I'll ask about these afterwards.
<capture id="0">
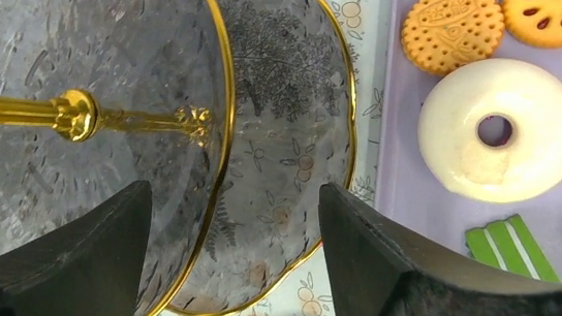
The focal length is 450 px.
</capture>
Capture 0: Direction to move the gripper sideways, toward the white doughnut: right.
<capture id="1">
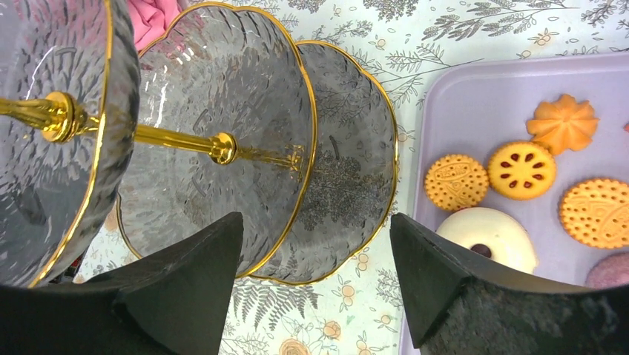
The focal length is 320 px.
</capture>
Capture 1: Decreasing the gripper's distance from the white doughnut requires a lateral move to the right.
